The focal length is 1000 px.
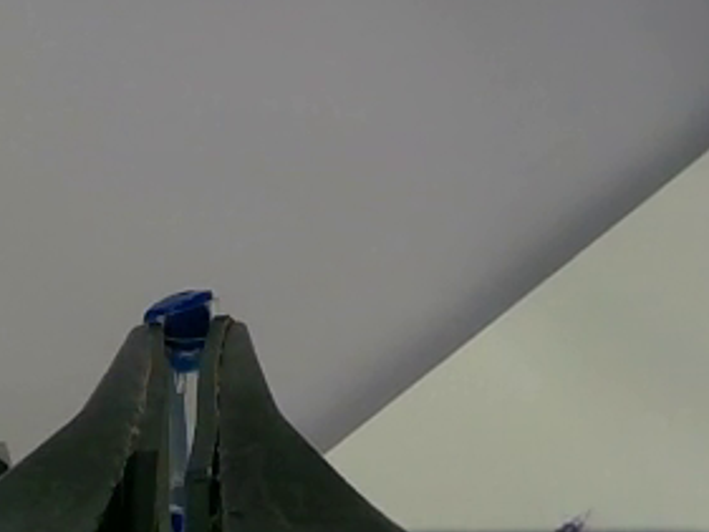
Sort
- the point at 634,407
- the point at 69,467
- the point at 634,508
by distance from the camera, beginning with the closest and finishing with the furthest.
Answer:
the point at 69,467
the point at 634,508
the point at 634,407

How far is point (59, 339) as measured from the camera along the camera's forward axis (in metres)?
0.619

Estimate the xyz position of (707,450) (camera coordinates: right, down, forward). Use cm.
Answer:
(17.4, 9.1, 52.7)

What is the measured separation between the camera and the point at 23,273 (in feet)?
1.945

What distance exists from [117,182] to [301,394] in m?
0.204

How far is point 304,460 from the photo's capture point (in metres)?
0.094

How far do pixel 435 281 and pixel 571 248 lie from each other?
0.102 m

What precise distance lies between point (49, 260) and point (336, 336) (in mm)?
202

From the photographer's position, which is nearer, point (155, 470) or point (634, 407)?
point (155, 470)

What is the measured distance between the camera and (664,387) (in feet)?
1.870

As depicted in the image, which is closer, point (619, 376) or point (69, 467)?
point (69, 467)

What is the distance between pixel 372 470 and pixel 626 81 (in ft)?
1.002

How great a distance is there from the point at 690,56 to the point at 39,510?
67.8 cm

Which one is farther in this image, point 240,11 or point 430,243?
point 430,243

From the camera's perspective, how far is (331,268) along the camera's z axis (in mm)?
663

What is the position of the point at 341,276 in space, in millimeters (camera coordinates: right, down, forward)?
(-10, 6, 668)

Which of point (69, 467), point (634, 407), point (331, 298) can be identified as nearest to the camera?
point (69, 467)

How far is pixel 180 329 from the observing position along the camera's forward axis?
0.465 ft

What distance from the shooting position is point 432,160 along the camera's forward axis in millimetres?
656

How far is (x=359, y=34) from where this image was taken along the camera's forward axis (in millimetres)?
604

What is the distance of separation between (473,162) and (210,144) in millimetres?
177

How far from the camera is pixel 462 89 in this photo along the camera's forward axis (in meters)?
0.643

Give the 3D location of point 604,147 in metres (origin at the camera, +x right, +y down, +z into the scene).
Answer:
(0.167, -0.081, 0.696)
